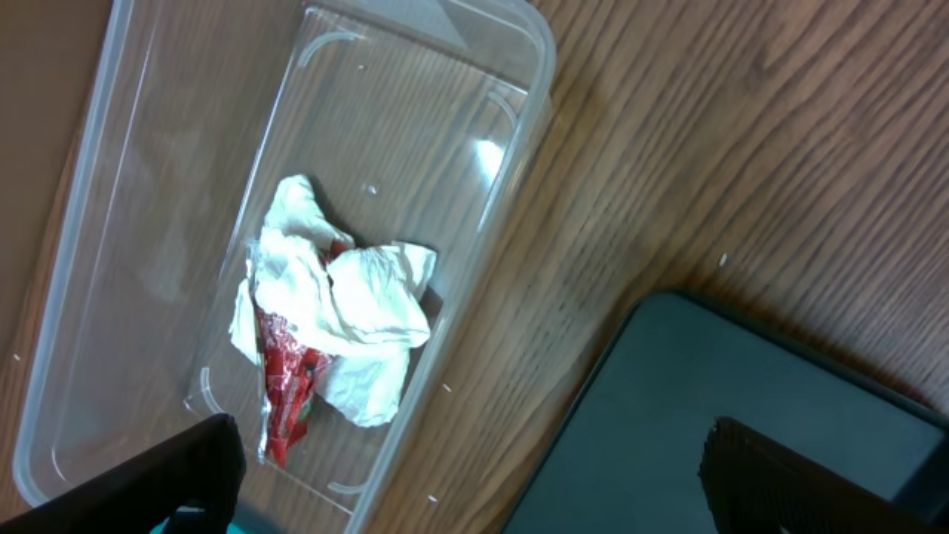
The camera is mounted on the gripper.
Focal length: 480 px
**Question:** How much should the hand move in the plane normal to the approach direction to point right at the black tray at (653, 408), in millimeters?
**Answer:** 98mm right, 106mm down

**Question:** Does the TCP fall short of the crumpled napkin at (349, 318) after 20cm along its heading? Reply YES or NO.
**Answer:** NO

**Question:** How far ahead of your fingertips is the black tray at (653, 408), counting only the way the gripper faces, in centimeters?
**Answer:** 13.2cm

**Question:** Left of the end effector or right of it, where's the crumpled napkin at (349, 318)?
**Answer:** left

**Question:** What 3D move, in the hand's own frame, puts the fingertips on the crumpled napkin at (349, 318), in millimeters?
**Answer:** 67mm left, 65mm down, 155mm forward

